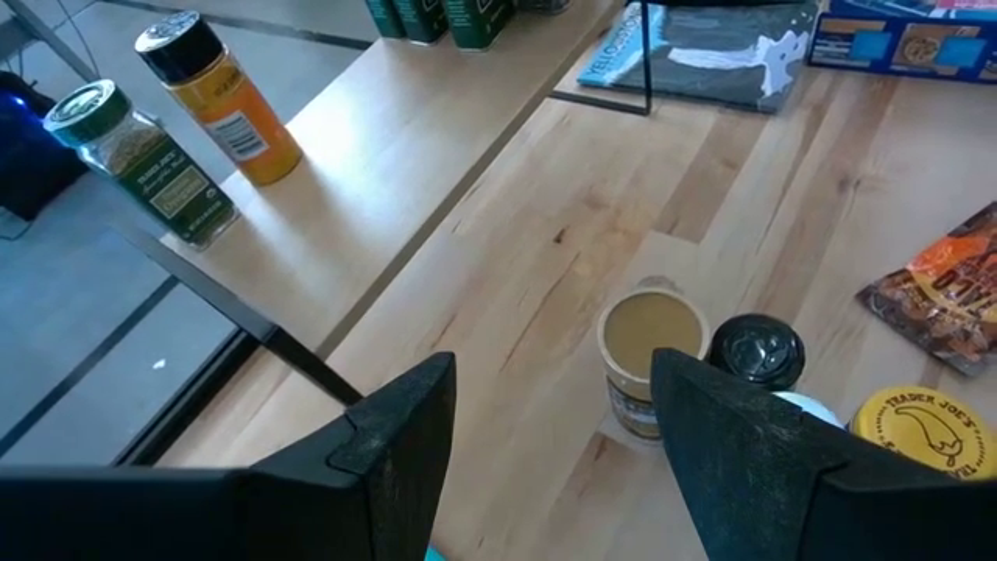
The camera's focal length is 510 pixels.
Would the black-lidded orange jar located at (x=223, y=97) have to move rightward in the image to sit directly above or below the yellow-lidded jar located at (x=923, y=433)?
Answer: yes
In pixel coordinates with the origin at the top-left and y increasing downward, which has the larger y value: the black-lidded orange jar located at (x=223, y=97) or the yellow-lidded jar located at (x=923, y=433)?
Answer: the yellow-lidded jar
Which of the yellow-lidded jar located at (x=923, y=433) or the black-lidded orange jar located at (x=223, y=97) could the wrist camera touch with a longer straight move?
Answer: the black-lidded orange jar
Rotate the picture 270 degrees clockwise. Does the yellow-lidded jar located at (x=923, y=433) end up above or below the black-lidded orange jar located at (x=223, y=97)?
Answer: above
